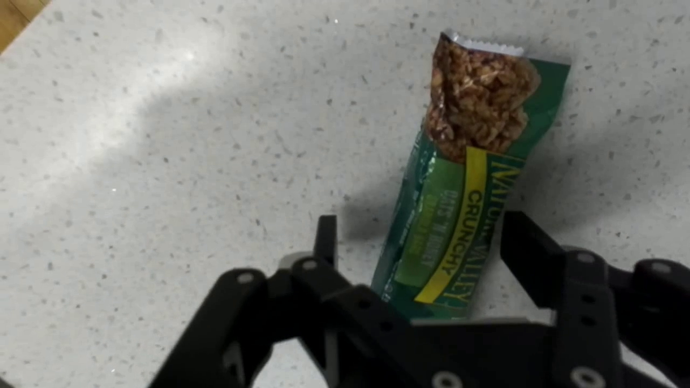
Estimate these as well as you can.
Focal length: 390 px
Operator: How far is the chocolate bar @ 469,189 away from the surface at 419,312?
Robot: 2.2 in
Operator: Which is closer to where the photo was taken from, the surface at 289,29 or the surface at 281,230?
Robot: the surface at 289,29
Operator: Distance from camera to the chocolate bar @ 469,189: does it exceed 4 in? Answer yes or no.
Robot: yes
Operator: How much more distant from the viewpoint is the surface at 599,184 than the surface at 489,68?
Robot: 1.1 in
Operator: Can you measure the surface at 599,184 to the surface at 289,29?
Robot: 5.7 in
Operator: How far back from the lens is the surface at 419,312?
Robot: 6.4 in
Operator: How far from the surface at 281,230 is the surface at 418,200?
Robot: 2.6 in
